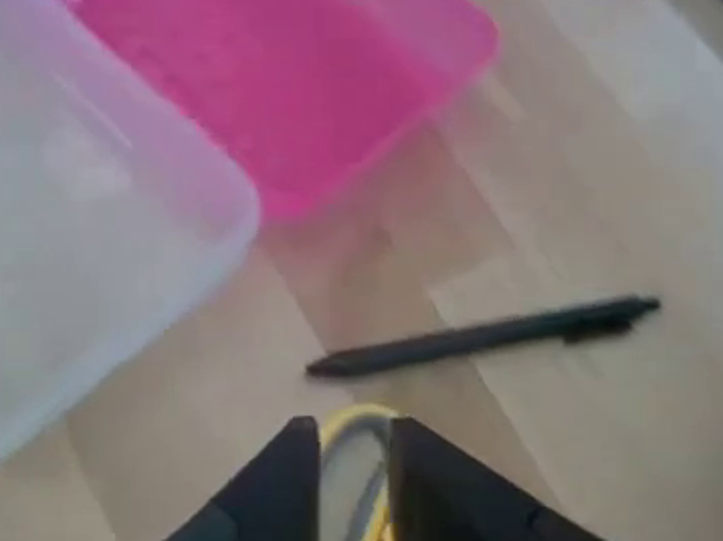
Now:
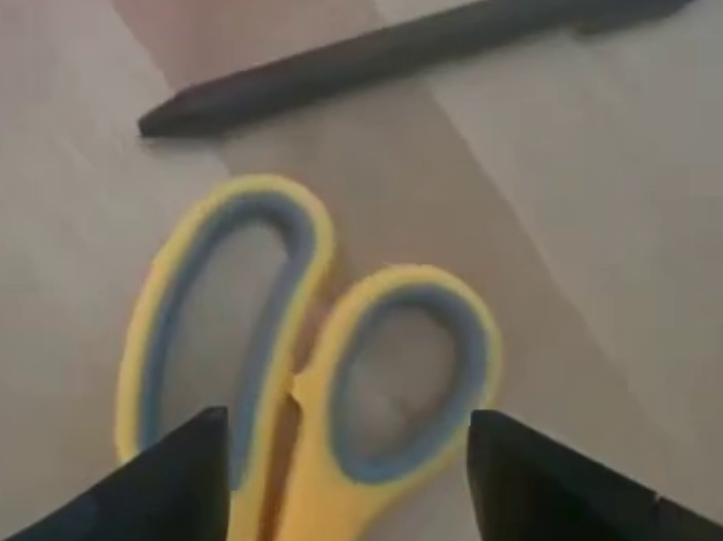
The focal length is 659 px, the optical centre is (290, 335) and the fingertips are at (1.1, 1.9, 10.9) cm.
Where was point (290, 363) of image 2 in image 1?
[384, 518]
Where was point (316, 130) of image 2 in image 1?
[406, 379]
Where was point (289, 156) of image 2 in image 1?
[390, 393]
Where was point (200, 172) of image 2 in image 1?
[338, 397]
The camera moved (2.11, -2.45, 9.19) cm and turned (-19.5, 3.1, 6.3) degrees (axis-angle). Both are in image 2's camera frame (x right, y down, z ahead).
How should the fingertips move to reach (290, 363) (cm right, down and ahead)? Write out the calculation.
Match in image 1: (384, 518)
Lens distortion: small
Without the rotation = (384, 518) rotated by (19.5, -3.1, -6.3) degrees = (352, 280)
Shift in y = 280 - 363 = -83 px
Pixels from centre = 280 - 335 = -55 px
Depth = (focal length · move down - pixels from centre · move ahead) / shift = (659 · (-2.45) - (-55) · 9.19) / (-83) = (-1614.55 - (-505.45)) / (-83) = -1109.1 / (-83) = 13.4 cm
Right of the camera = (x - centre x) · depth / focal length = (290 - 290) · 13.4 / 659 = 0.0 cm
Down from the camera = (y - centre y) · depth / focal length = (363 - 335) · 13.4 / 659 = 0.6 cm
Offset = (right, down, depth) - fingertips = (0.0, 0.6, 13.4) - (1.1, 1.9, 10.9) = (-1.1, -1.3, 2.5) cm
Between the fingers? no
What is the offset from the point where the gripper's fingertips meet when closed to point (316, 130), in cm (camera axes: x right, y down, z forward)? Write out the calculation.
Match in image 1: (406, 379)
Lens distortion: small
Without the rotation = (406, 379) rotated by (19.5, -3.1, -6.3) degrees = (365, 139)
Shift in x = 365 - 316 = 49 px
Pixels from centre = 365 - 290 = 75 px
Depth = (focal length · move right - pixels from centre · move ahead) / shift = (659 · 2.11 - 75 · 9.19) / 49 = (1390.49 - 689.25) / 49 = 701.24 / 49 = 14.3 cm
Right of the camera = (x - centre x) · depth / focal length = (316 - 290) · 14.3 / 659 = 0.6 cm
Down from the camera = (y - centre y) · depth / focal length = (130 - 335) · 14.3 / 659 = -4.4 cm
Offset = (right, down, depth) - fingertips = (0.6, -4.4, 14.3) - (1.1, 1.9, 10.9) = (-0.5, -6.3, 3.4) cm
Between the fingers? no
